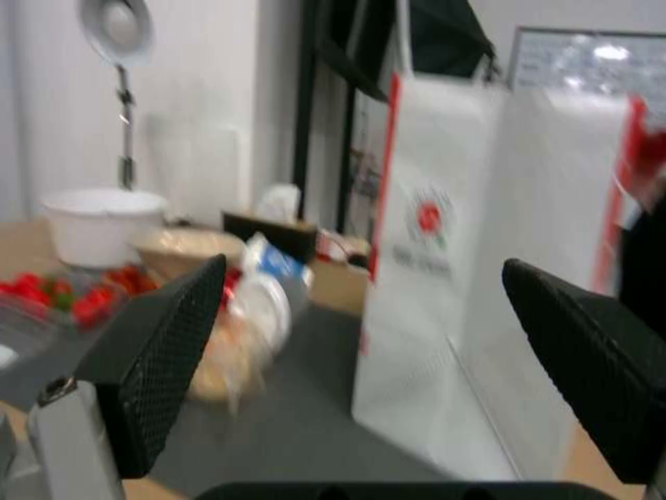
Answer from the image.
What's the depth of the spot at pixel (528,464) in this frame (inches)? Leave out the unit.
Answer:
11.0
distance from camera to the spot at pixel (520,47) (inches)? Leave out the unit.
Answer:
88.7
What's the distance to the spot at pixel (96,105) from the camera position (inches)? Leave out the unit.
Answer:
41.3
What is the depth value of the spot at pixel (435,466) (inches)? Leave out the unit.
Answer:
13.1
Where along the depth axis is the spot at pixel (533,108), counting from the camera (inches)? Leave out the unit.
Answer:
10.4
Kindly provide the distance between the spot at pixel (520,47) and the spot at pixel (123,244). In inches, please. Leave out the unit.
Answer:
99.1
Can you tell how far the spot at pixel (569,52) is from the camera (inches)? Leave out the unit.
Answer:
85.5
